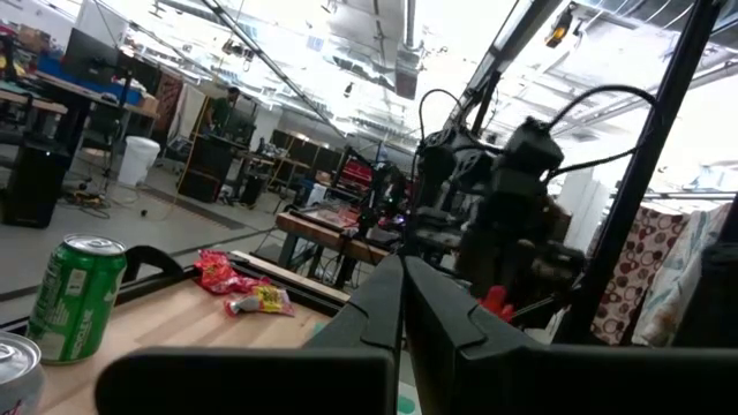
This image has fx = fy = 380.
Tell me if the green can is further right than the fingers. True or false?
false
Along the approach axis only, how far from the fingertips to the green can in cm? Number only.
21.3
